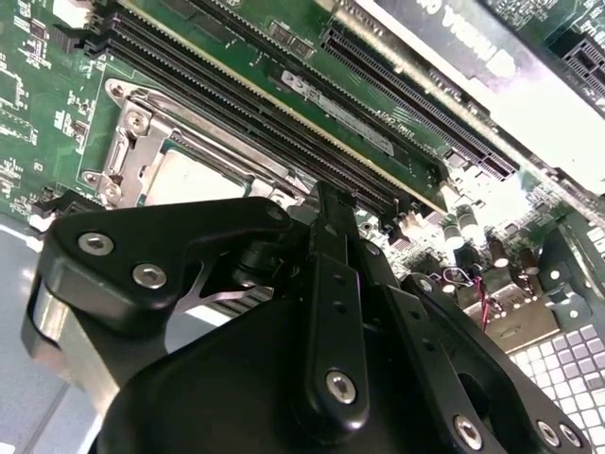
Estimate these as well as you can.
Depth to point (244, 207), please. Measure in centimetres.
10.9 centimetres
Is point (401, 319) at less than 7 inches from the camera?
yes
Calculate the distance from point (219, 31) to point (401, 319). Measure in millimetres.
102 millimetres
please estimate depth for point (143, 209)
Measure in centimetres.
8.8 centimetres
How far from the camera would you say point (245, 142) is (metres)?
0.161 metres
